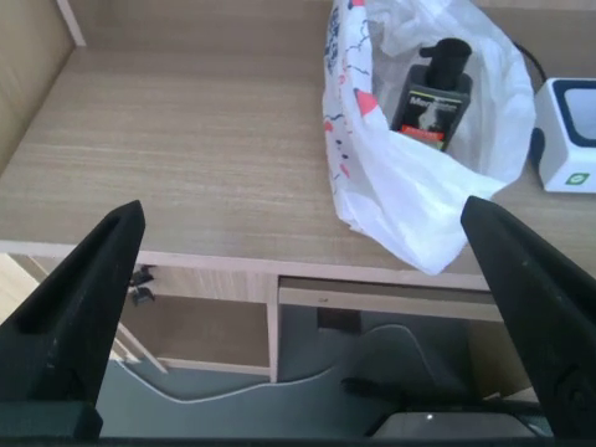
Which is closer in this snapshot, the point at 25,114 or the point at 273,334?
the point at 25,114

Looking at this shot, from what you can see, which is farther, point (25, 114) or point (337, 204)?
point (25, 114)

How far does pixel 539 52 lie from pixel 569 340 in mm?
646

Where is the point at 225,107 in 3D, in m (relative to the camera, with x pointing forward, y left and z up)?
(0.508, 0.091, 0.141)

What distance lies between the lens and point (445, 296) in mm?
476

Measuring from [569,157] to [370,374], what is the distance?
73.4cm

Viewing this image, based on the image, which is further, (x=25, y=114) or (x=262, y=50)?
(x=262, y=50)

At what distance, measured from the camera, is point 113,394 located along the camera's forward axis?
944mm

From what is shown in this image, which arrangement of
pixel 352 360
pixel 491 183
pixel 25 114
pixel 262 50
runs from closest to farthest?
pixel 491 183 < pixel 25 114 < pixel 262 50 < pixel 352 360

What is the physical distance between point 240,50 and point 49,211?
0.334 meters

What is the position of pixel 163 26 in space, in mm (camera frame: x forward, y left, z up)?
(601, 199, 289)

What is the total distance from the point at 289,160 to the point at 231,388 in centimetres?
70.2

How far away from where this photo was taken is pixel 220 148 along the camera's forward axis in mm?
469

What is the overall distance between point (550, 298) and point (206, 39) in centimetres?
59.6

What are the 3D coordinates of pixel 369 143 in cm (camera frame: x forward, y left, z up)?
(35.3, -5.8, 6.6)

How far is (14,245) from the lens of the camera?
39.1cm

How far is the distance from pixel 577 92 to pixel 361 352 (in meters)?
0.754

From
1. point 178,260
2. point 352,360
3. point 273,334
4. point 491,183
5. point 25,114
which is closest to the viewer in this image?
point 491,183

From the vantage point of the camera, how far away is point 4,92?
0.453 metres

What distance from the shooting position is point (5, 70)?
0.450 metres

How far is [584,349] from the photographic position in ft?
0.276

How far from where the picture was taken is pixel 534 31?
640 mm

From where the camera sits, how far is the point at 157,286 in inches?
18.60
